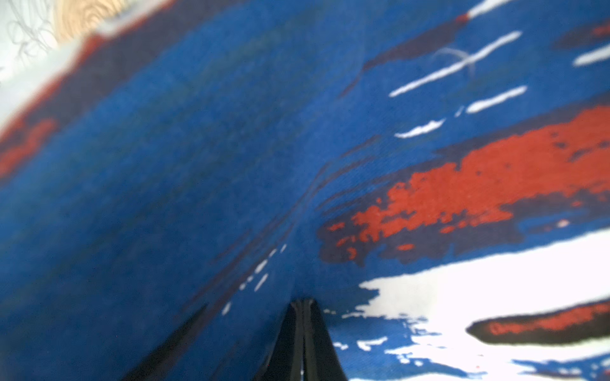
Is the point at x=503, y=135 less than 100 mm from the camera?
yes
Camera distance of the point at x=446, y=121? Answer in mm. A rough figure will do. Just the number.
62
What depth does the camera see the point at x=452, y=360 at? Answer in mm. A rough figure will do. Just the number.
84
